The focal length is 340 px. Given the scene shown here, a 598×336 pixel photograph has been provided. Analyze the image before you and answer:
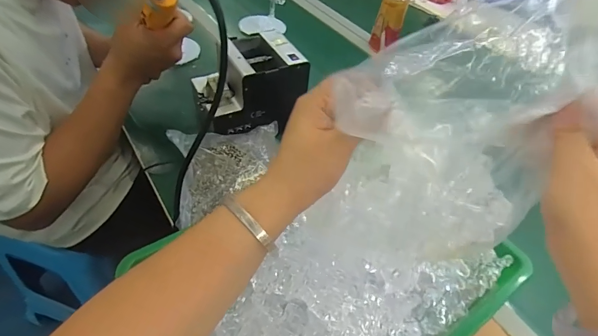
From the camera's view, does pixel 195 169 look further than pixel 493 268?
Yes

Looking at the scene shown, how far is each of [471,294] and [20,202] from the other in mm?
577

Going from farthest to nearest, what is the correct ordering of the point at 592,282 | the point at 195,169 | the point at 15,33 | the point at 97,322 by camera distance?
the point at 195,169, the point at 15,33, the point at 97,322, the point at 592,282

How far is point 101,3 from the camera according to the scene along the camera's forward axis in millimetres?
470

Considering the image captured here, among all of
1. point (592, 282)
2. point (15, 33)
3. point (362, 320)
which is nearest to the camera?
point (592, 282)

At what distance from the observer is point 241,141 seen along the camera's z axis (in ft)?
1.864

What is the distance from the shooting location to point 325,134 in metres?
0.253

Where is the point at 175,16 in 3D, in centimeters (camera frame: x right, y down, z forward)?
(-16.3, -20.0, 45.4)

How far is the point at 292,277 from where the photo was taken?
359 mm

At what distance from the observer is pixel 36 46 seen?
45.6cm

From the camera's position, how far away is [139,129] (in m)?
0.593

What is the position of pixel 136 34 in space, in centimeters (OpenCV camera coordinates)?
(-22.7, -18.6, 48.0)

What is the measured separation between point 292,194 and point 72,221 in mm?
567

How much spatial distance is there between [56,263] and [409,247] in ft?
3.426

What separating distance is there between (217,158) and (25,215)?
0.266m

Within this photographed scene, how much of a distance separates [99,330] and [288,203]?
14.6 cm

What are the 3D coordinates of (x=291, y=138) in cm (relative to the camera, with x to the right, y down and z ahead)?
(-0.6, -2.2, 25.2)

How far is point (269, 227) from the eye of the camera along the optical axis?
0.828 ft

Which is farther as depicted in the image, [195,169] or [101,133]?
[195,169]

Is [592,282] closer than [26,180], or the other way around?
[592,282]

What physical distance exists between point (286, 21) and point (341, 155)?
2.620 ft

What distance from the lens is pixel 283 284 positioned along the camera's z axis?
13.96 inches

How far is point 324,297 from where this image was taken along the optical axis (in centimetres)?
31.6
